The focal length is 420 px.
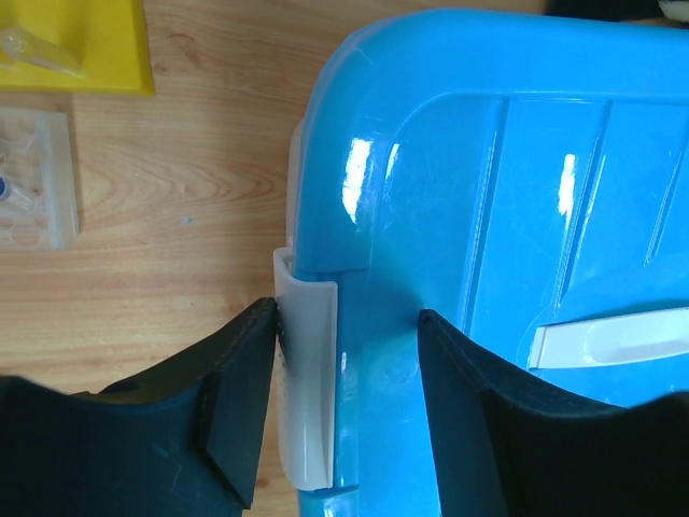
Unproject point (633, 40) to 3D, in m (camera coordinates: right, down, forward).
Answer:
(0.091, -0.071, 0.133)

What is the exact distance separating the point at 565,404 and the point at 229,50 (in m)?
0.271

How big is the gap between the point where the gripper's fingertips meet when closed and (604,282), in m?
0.106

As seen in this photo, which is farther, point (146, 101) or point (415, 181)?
point (146, 101)

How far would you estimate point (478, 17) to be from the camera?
0.385ft

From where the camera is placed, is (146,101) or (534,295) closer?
(534,295)

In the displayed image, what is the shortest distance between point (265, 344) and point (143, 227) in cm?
19.5

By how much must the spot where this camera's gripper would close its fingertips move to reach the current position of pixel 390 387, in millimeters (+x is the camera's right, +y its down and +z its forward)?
(15, 26, 0)

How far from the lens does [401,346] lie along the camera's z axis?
0.481 ft

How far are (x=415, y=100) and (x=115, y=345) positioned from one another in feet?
0.919

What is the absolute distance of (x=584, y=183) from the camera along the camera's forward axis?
0.149 meters

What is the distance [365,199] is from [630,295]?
130 mm

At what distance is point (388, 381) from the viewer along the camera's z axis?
14.9 centimetres

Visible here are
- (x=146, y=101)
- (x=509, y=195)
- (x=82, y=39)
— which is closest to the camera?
(x=509, y=195)

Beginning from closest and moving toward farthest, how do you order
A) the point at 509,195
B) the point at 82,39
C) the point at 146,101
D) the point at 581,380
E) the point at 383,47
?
the point at 383,47 → the point at 509,195 → the point at 581,380 → the point at 82,39 → the point at 146,101

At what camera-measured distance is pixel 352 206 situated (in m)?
0.122

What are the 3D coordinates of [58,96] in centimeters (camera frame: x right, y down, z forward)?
(-17.1, -9.7, 24.2)

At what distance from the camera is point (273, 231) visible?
306 millimetres

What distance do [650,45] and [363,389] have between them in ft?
0.486

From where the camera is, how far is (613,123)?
0.468ft

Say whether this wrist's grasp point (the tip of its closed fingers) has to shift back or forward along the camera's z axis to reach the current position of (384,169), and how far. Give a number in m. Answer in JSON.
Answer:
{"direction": "back", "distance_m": 0.027}

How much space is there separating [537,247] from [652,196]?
0.172 feet

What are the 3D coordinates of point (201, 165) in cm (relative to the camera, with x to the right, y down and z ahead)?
(-9.9, -6.4, 27.7)

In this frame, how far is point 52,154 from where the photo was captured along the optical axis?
0.246 metres

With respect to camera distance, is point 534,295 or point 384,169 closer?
point 384,169

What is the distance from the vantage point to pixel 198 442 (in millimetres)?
74

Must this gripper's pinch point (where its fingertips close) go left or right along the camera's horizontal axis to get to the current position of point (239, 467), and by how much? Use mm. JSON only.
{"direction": "left", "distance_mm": 26}
